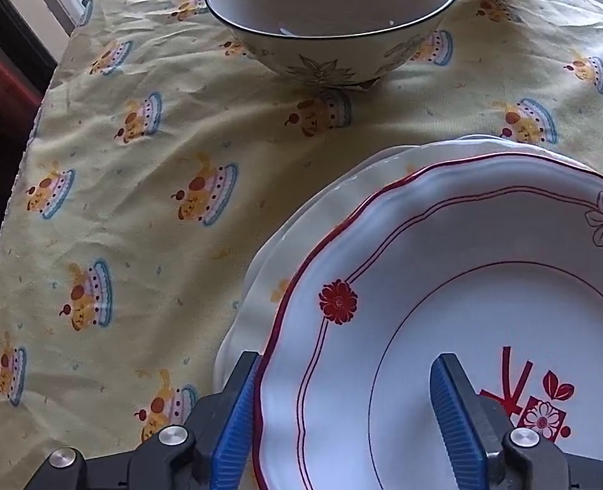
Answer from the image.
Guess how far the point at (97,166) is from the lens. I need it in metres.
0.222 m
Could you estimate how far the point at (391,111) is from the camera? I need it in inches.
8.0 in
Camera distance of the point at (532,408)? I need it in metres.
0.114 m
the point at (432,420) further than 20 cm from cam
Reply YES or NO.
NO
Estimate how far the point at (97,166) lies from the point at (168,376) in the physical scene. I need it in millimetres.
138 mm
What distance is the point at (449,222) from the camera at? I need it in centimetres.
12.5 cm
